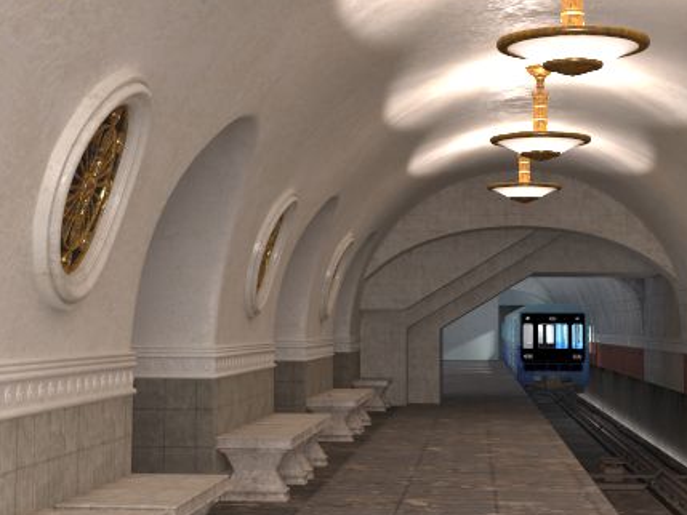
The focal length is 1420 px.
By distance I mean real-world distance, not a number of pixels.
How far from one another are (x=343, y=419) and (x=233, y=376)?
17.5ft

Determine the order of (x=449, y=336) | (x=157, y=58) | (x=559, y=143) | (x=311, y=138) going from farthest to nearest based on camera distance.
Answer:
(x=449, y=336) > (x=559, y=143) > (x=311, y=138) > (x=157, y=58)

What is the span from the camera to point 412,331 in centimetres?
2617

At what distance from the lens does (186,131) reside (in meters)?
8.53

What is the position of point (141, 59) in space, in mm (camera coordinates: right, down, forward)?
(-998, -980, 7022)

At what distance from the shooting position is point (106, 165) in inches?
297

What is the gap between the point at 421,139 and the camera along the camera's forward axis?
56.2 feet

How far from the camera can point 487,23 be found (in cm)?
1188

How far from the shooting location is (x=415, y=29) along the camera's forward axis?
11.2 m

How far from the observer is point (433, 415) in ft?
74.1

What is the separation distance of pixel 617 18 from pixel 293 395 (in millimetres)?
7220

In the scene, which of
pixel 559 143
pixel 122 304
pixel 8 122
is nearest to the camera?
pixel 8 122

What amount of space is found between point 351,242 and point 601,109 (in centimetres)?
422

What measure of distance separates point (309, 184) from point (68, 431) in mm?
6747

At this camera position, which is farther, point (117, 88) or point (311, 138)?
point (311, 138)

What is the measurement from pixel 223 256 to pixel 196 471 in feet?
5.59

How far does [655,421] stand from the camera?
28.7 meters

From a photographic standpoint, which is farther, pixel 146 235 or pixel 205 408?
pixel 205 408

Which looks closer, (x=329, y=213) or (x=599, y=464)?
(x=329, y=213)

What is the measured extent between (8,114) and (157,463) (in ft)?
19.7

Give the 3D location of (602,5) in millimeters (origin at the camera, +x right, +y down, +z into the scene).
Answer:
(2102, -2044, 11410)

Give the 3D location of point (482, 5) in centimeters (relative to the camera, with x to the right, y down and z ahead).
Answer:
(110, -200, 1118)

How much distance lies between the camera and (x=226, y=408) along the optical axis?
1187 cm
